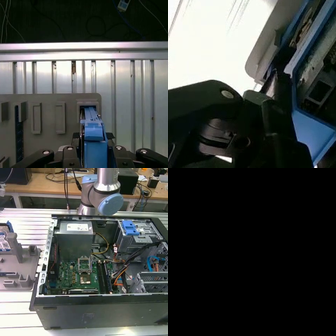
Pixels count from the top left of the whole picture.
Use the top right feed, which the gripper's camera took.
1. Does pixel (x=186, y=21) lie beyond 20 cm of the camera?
yep
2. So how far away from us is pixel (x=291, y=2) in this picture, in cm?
The depth is 24.7 cm.
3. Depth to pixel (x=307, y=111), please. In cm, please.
Depth: 11.6 cm.
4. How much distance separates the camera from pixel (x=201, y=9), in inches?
Close to 10.5 in.
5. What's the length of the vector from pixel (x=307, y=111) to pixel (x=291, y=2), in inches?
About 6.0 in.
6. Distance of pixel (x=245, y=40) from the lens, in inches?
Around 10.7 in.
